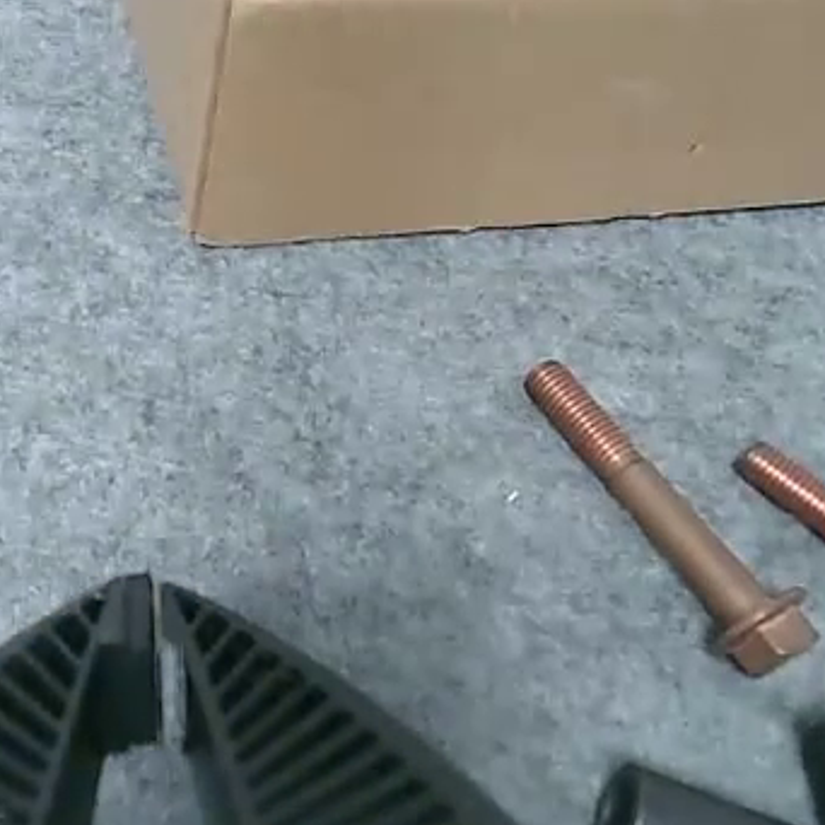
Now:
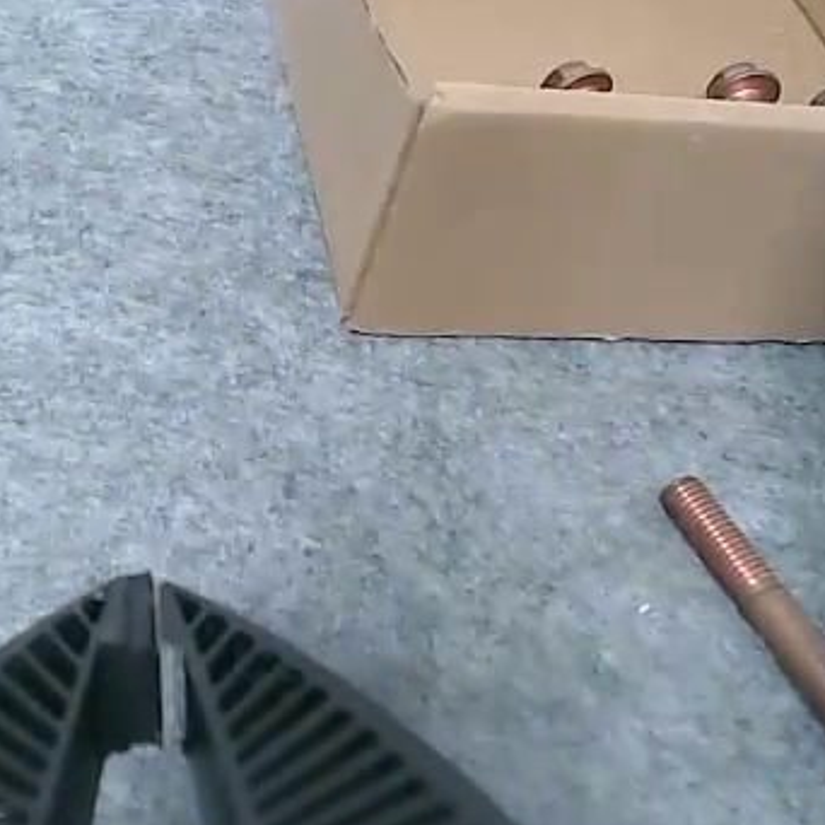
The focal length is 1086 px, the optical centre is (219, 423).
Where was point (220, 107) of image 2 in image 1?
[54, 29]
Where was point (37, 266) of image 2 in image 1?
out of view
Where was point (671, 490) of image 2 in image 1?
[534, 376]
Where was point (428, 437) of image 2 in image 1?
[288, 349]
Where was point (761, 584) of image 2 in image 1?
[624, 460]
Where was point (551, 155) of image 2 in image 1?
[376, 45]
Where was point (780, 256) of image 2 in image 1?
[623, 130]
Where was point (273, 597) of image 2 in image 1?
[138, 526]
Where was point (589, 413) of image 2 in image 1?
[450, 308]
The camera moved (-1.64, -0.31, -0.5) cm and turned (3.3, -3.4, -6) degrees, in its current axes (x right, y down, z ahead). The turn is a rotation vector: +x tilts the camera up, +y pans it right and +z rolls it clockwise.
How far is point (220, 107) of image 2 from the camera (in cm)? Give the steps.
Same point in image 1: (54, 29)
Lens distortion: small
With the camera's turn undone = (54, 29) rotated by (-3.3, 3.4, 6) degrees = (160, 89)
Shift in x = 160 - 220 = -60 px
Pixels from centre = 160 - 219 = -59 px
Depth = (focal length * move right - pixels from centre * move ahead) / shift = (1086 * (-1.64) - (-59) * (-0.5)) / (-60) = (-1781.04 - 29.5) / (-60) = -1810.54 / (-60) = 30.2 cm
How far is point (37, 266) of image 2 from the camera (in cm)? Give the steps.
Same point in image 1: out of view, so can't triangulate
Depth: about 25.4 cm
